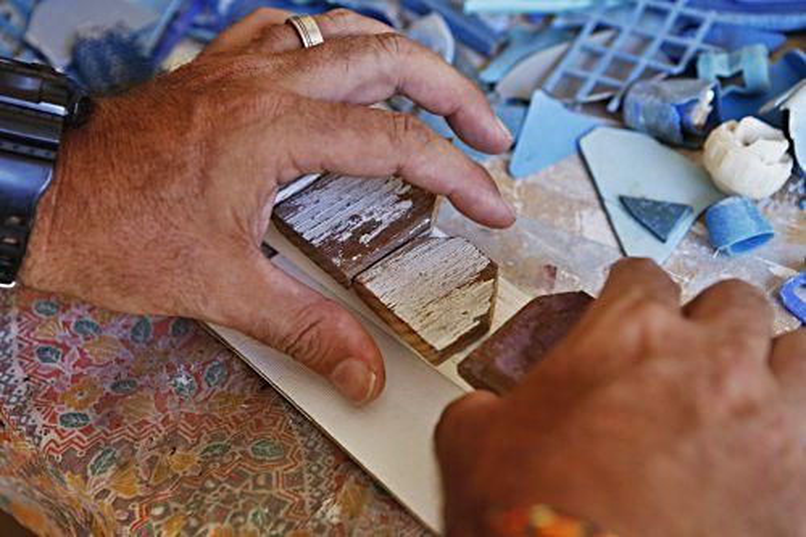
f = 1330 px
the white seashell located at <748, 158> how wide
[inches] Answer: about 1.1 inches
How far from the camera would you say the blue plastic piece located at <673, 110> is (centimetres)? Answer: about 45.5 centimetres
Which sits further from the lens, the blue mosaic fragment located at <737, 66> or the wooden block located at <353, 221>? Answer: the blue mosaic fragment
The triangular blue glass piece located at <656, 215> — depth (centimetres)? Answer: about 43.5 centimetres
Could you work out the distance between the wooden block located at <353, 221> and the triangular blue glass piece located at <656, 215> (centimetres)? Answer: about 10.2 centimetres
